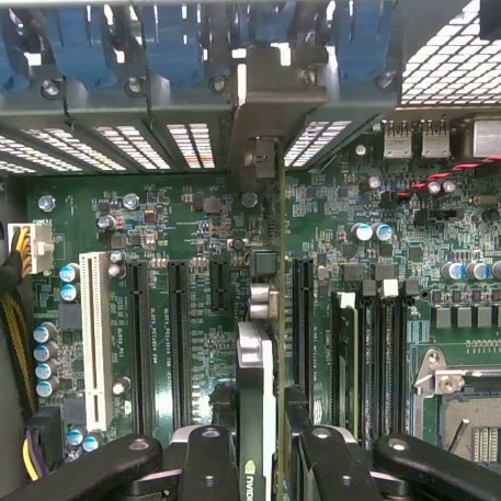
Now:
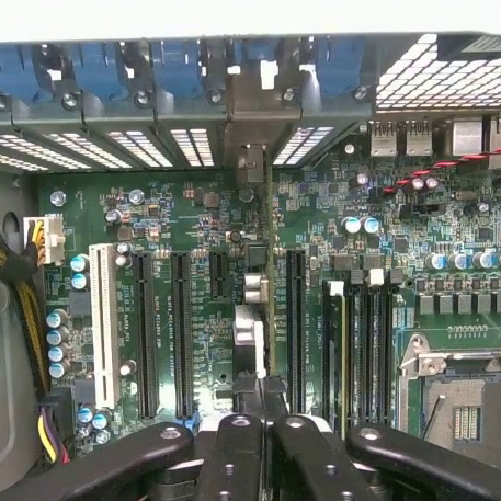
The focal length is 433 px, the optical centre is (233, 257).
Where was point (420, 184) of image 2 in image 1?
[436, 188]
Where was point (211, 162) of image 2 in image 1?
[211, 164]
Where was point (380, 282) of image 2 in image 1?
[395, 293]
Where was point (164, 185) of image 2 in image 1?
[161, 189]
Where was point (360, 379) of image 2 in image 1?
[371, 398]
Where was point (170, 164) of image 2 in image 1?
[167, 166]
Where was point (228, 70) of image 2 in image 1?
[233, 54]
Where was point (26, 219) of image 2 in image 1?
[11, 226]
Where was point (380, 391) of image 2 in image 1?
[394, 411]
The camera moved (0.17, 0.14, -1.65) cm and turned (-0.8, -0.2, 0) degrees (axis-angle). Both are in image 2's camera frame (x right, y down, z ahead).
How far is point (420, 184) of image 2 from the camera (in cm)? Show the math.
Match in image 1: (436, 188)
Lens distortion: small
With the camera's turn undone = (436, 188) rotated by (0.8, 0.2, 0) degrees = (438, 182)
Parallax in x = 438 - 420 = 18 px
Pixels from centre = 438 - 233 = 205 px
Depth = (focal length · move right - pixels from centre · move ahead) / parallax = (433 · 0.17 - 205 · (-1.65)) / 18 = (73.61 - (-338.25)) / 18 = 411.86 / 18 = 22.9 cm
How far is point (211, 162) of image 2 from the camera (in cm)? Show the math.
Match in image 1: (211, 164)
Lens distortion: small
With the camera's turn undone = (211, 164) rotated by (0.8, 0.2, 0) degrees = (212, 158)
Parallax in y = 158 - 162 = -4 px, too small to triangulate
Depth by eye ≈ 20.7 cm
